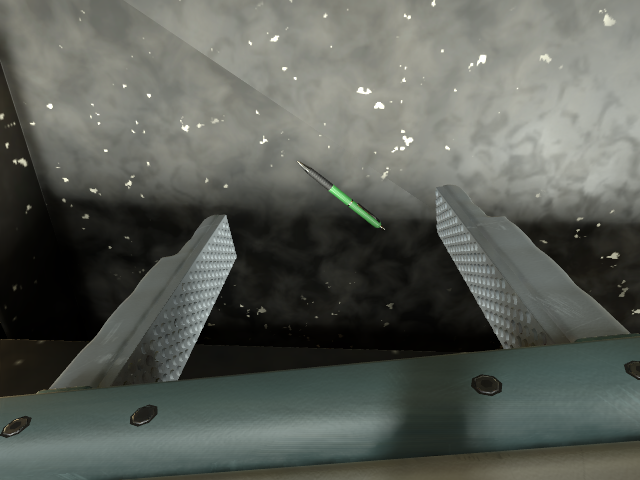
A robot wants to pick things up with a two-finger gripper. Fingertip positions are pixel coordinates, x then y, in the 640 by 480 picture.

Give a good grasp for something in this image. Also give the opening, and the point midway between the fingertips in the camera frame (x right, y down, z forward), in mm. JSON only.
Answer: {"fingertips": [[333, 205], [351, 186]], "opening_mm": 34, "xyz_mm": [28, -54, 519]}

